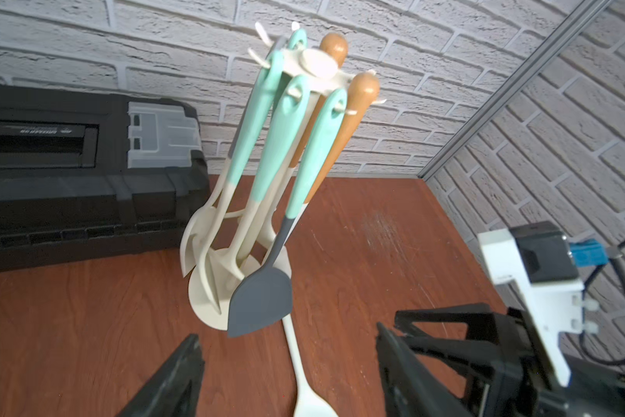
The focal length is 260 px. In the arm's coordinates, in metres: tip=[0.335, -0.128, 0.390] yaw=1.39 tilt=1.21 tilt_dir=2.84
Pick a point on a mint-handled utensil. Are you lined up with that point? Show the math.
Mint-handled utensil: at (263, 295)
Going straight down, the gripper lands at: (205, 411)
Gap right in the image ≈ 0.037 m
Gap up in the image ≈ 0.103 m
Image right, in the arm's axes = (cos(yaw), sin(yaw)) = (cos(1.39), sin(1.39)) = (0.180, 0.984)
Image up, in the arm's axes = (-sin(yaw), cos(yaw)) = (-0.984, 0.180)
Move = gap right · image right + gap up · image up = 0.037 · (0.180, 0.984) + 0.103 · (-0.984, 0.180) = (-0.095, 0.055) m
New position = tip + move = (0.335, -0.128) + (-0.095, 0.055) = (0.240, -0.073) m
Distance to move = √((-0.095)² + 0.055²) = 0.110 m
Lined up (within 0.02 m)? 0.110 ≥ 0.02, so no
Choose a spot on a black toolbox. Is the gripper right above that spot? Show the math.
Black toolbox: at (64, 176)
Going straight down, the gripper lands at: (205, 411)
Gap right in the image ≈ -0.223 m
Gap up in the image ≈ 0.195 m
Image right, in the arm's axes = (cos(yaw), sin(yaw)) = (cos(1.39), sin(1.39)) = (0.180, 0.984)
Image up, in the arm's axes = (-sin(yaw), cos(yaw)) = (-0.984, 0.180)
Move = gap right · image right + gap up · image up = -0.223 · (0.180, 0.984) + 0.195 · (-0.984, 0.180) = (-0.232, -0.184) m
New position = tip + move = (0.335, -0.128) + (-0.232, -0.184) = (0.103, -0.312) m
Distance to move = √((-0.232)² + (-0.184)²) = 0.296 m
Lined up (within 0.02 m)? 0.296 ≥ 0.02, so no
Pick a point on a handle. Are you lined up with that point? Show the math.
Handle: at (330, 118)
Going straight down, the gripper lands at: (205, 411)
Gap right in the image ≈ 0.021 m
Gap up in the image ≈ 0.120 m
Image right, in the arm's axes = (cos(yaw), sin(yaw)) = (cos(1.39), sin(1.39)) = (0.180, 0.984)
Image up, in the arm's axes = (-sin(yaw), cos(yaw)) = (-0.984, 0.180)
Move = gap right · image right + gap up · image up = 0.021 · (0.180, 0.984) + 0.120 · (-0.984, 0.180) = (-0.114, 0.042) m
New position = tip + move = (0.335, -0.128) + (-0.114, 0.042) = (0.221, -0.086) m
Distance to move = √((-0.114)² + 0.042²) = 0.121 m
Lined up (within 0.02 m)? 0.121 ≥ 0.02, so no
